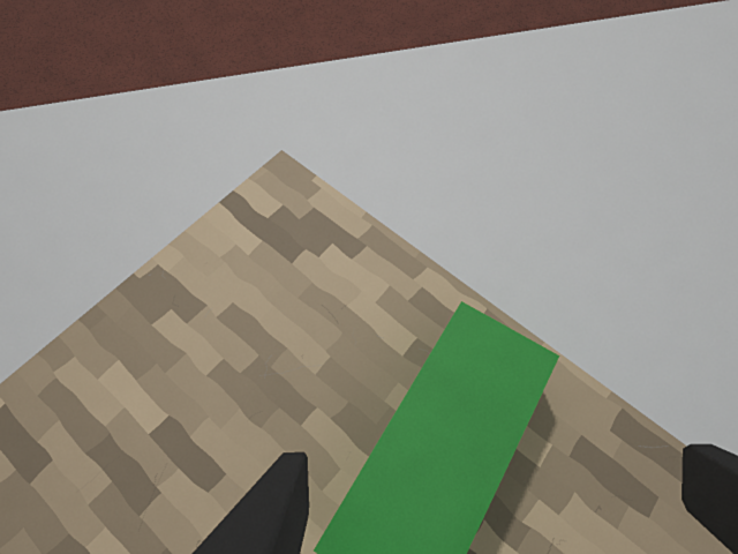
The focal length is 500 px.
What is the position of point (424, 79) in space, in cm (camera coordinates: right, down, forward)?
(3.4, -11.9, 29.9)

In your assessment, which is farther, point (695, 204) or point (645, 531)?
point (695, 204)

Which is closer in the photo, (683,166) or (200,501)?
(200,501)

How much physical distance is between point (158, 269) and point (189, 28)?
121.7cm

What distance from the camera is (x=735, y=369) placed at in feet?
0.729

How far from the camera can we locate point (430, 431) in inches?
7.10

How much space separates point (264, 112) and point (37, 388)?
0.180 meters

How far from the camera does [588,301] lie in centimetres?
23.6

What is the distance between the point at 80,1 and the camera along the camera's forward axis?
1270 millimetres

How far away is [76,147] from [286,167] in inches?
4.60

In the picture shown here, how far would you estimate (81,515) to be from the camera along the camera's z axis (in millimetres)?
193

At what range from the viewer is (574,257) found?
0.246 meters

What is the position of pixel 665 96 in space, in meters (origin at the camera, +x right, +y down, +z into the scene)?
(0.177, -0.108, 0.295)

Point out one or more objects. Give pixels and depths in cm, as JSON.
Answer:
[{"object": "block", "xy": [444, 443], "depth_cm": 17.8}]

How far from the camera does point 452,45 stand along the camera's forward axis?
1.024ft

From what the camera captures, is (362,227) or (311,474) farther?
(362,227)

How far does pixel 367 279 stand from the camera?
9.41 inches

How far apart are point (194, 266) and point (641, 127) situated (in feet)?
0.847
